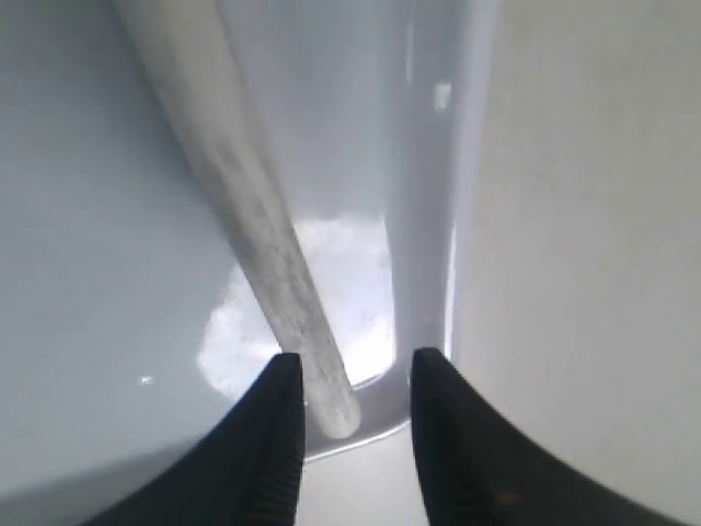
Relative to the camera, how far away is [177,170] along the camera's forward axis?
114 millimetres

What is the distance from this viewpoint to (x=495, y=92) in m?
0.13

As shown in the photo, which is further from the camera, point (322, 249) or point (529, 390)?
point (529, 390)

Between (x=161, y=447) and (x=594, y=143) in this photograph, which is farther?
(x=161, y=447)

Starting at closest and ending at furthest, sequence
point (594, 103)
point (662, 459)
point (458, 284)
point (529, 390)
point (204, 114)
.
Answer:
point (204, 114)
point (594, 103)
point (458, 284)
point (529, 390)
point (662, 459)

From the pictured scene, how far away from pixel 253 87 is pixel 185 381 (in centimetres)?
9.1

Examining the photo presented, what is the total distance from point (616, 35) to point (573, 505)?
10.6 centimetres

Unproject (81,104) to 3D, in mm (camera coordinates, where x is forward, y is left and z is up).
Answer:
(100, 49, 25)

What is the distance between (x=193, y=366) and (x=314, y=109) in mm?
83

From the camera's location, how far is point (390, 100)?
11.8 centimetres

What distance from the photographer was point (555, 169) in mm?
147

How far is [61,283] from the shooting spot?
12.4 cm

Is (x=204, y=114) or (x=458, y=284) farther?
(x=458, y=284)

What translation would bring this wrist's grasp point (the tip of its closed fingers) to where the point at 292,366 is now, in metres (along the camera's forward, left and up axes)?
(-0.013, 0.012, 0.009)

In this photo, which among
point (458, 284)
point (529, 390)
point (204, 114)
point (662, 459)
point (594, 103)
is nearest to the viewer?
point (204, 114)

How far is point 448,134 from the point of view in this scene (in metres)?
0.13

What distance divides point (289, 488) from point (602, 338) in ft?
0.52

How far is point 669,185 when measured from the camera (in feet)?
0.54

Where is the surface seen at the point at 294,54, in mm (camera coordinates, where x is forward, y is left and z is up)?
(106, 11, 37)

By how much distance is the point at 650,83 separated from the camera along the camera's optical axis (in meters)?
0.14

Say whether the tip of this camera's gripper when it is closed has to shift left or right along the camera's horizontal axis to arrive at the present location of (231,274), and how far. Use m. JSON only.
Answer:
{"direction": "left", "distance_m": 0.031}

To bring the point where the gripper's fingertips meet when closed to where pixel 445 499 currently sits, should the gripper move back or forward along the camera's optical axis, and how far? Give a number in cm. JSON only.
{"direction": "back", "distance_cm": 3.2}

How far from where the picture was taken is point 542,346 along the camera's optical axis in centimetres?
20.3

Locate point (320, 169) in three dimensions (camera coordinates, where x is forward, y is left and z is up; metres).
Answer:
(0.125, 0.006, 0.017)

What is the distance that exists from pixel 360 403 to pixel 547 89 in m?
0.12

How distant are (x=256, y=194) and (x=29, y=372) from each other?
77mm

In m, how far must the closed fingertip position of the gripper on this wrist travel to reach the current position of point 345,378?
0.05
